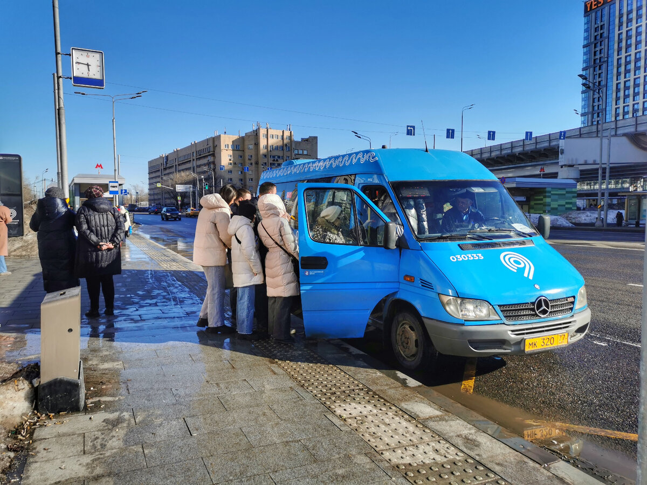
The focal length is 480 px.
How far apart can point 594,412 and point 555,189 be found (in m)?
48.8

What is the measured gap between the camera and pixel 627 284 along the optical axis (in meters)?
9.96

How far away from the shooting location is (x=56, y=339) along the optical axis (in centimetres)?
373

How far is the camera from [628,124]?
4547cm

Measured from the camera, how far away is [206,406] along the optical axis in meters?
3.88

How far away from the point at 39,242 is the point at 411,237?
5.01 m

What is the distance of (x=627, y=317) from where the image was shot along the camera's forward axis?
7188 millimetres

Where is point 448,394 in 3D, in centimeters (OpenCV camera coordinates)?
(119, 144, 454)

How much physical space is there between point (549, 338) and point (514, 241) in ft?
3.55

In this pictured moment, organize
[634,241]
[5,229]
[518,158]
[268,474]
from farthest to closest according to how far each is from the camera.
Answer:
[518,158]
[634,241]
[5,229]
[268,474]

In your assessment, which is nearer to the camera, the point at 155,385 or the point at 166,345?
the point at 155,385

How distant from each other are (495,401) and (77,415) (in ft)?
11.7

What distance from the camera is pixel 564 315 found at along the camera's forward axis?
453 centimetres

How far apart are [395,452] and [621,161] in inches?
1992

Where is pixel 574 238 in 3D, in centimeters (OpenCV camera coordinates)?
(1275, -18, 2427)

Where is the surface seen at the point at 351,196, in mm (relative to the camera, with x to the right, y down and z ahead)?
(325, -529, 5484)

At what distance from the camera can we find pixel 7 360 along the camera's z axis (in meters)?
5.02

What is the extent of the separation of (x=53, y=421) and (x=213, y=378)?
1.38 m

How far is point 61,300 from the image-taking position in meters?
3.71

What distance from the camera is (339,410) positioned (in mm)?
3824

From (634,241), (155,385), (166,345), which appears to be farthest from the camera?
(634,241)

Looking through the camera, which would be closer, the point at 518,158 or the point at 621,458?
the point at 621,458

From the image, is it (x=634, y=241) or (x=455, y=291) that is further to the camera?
(x=634, y=241)
